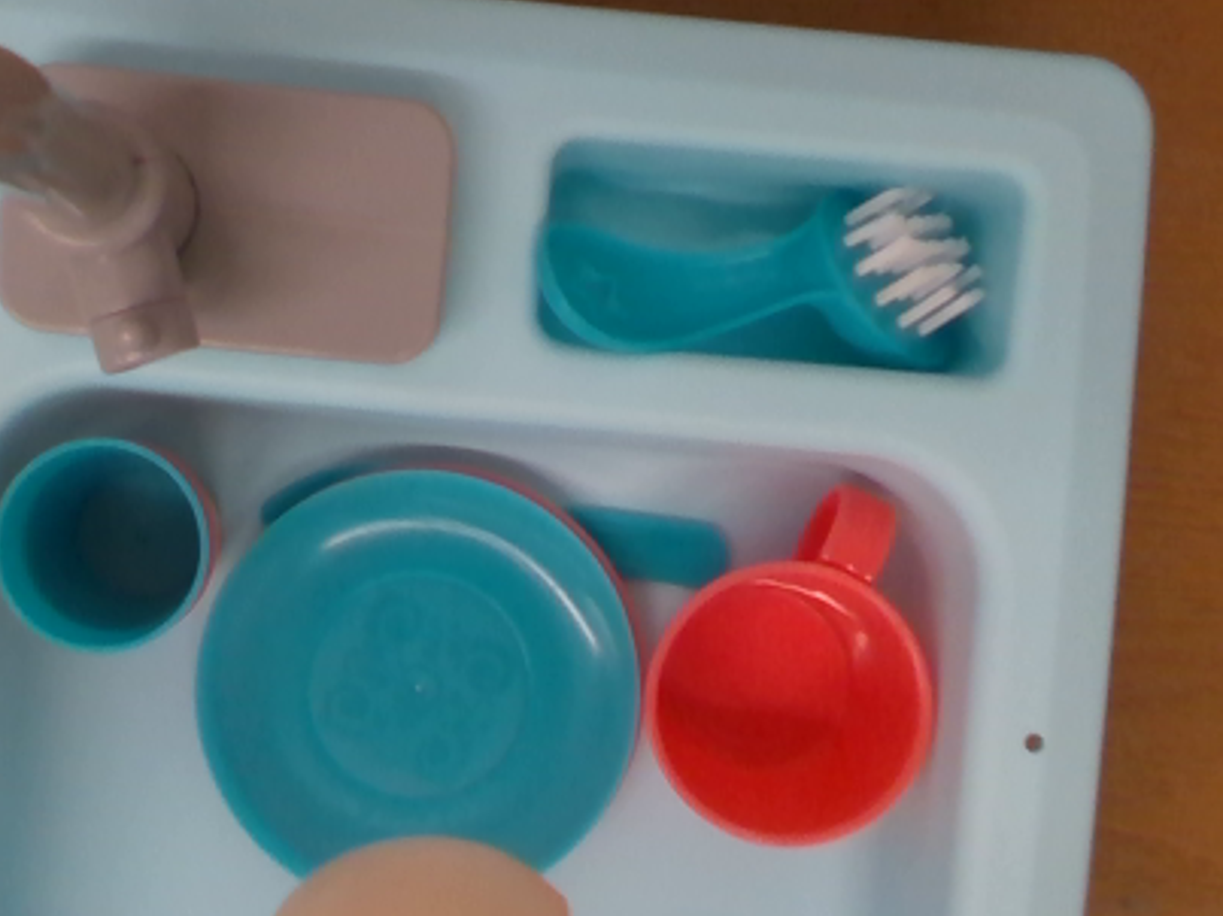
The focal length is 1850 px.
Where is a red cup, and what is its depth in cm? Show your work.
Pixel: (790, 696)
Opposite edges: (677, 789), (898, 620)
Apparent size = √((898 - 677)² + (789 - 620)²) = 278 px
Physical size ≈ 4.5 cm
Depth = focal length × physical size / apparent size = 1850 × 4.5 / 278 = 29.9 cm
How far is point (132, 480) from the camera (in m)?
0.32
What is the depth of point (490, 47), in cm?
27.5
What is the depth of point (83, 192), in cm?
21.9
